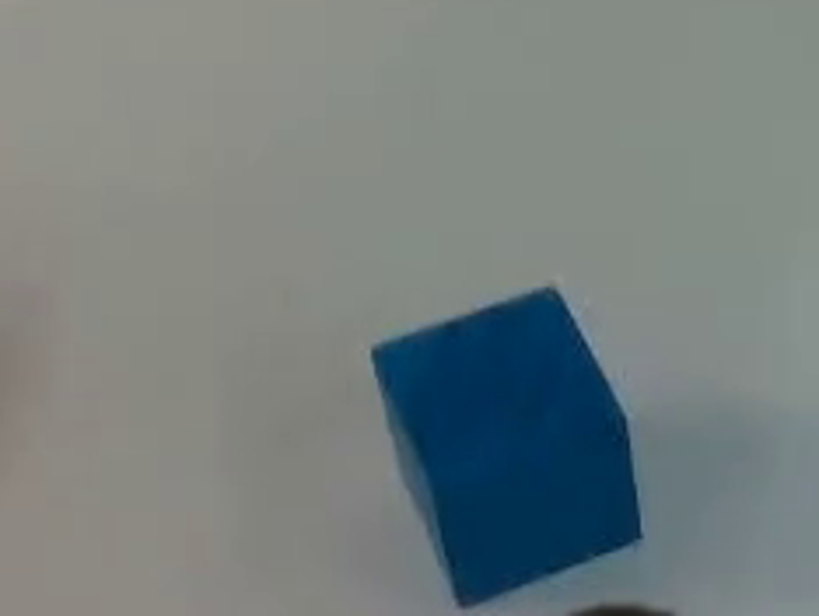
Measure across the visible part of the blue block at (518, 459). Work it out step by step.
Actual size ≈ 6.6 cm
Edges: (463, 316), (560, 567)
Apparent size = √((560 − 463)² + (567 − 316)²) = 269 px
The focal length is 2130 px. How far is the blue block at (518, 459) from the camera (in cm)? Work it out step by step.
Distance from the camera = focal length × actual size ÷ apparent size = 2130 × 6.6 ÷ 269 = 52.3 cm
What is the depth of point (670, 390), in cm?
57.2
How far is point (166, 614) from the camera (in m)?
0.529
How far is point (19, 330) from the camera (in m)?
0.602
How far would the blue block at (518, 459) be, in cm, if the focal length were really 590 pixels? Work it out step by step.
Distance from the camera = focal length × actual size ÷ apparent size = 590 × 6.6 ÷ 269 = 14.5 cm
